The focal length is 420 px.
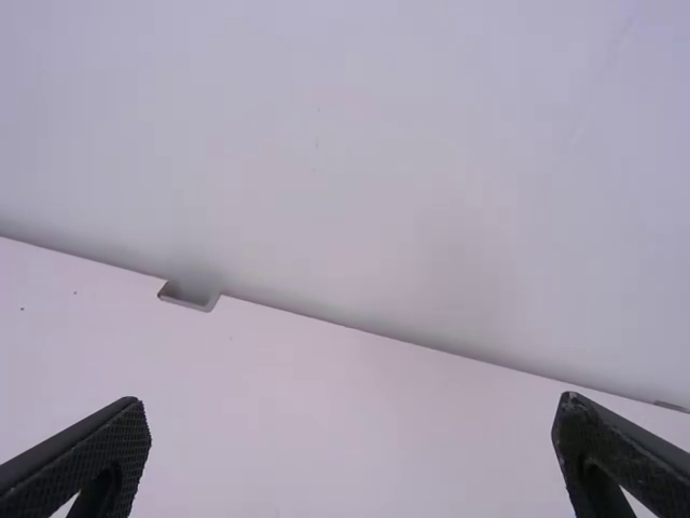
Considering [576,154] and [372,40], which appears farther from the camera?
[576,154]

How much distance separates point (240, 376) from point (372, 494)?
6.41 inches

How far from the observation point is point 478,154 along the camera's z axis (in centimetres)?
35.9

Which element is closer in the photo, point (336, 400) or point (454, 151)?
point (454, 151)

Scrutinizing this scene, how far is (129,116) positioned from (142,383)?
9.91 inches

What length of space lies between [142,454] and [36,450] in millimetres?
28

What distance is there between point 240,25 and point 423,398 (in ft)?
1.239

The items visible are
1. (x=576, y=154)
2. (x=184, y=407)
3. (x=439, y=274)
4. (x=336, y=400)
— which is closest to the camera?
(x=576, y=154)

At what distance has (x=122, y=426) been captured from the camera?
0.085 metres

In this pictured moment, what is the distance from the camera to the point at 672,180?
0.342 m

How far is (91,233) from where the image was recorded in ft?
1.650

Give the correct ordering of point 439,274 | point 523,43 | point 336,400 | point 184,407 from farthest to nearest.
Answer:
point 439,274 > point 336,400 > point 184,407 > point 523,43

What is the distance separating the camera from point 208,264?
49.7 centimetres

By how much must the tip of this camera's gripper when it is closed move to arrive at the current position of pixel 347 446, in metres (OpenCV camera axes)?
(0.000, 0.128, 0.283)

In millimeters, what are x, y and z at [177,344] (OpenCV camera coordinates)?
(-172, 82, 429)

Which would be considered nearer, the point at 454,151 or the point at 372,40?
the point at 372,40

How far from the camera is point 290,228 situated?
1.454 feet

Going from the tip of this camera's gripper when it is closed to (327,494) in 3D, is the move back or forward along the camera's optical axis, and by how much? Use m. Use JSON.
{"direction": "forward", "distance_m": 0.248}

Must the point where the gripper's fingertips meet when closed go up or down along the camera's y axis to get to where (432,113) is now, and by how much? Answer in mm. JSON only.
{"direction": "up", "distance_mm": 158}

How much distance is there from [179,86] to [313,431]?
33.0 centimetres

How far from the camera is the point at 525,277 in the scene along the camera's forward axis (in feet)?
1.399

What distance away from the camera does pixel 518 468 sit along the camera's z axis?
39.0 cm

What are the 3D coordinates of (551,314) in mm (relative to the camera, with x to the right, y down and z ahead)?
(218, 54, 448)

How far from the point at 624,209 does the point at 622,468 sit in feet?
1.185

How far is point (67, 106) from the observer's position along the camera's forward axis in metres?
0.405

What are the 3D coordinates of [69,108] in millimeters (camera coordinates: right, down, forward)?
(-269, -151, 406)

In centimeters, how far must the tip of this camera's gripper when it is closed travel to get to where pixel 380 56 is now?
30.4
